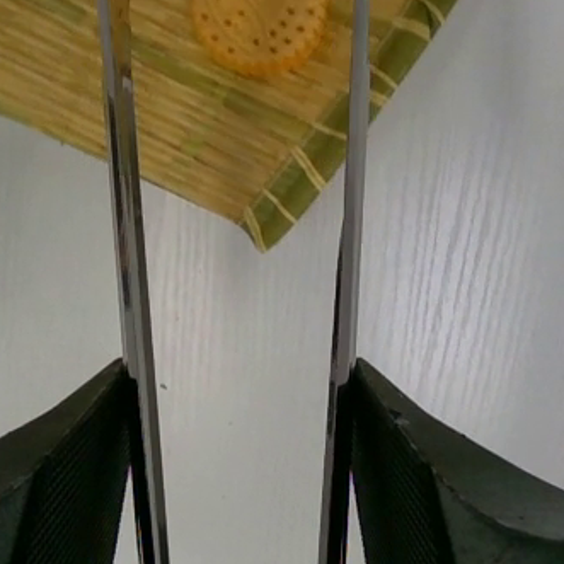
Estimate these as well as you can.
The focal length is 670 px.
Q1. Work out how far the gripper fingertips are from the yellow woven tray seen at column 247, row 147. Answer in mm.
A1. 112 millimeters

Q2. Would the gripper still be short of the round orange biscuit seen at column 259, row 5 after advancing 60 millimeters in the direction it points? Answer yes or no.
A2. Yes

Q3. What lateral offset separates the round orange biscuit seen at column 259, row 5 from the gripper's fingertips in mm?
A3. 6 millimeters to the right

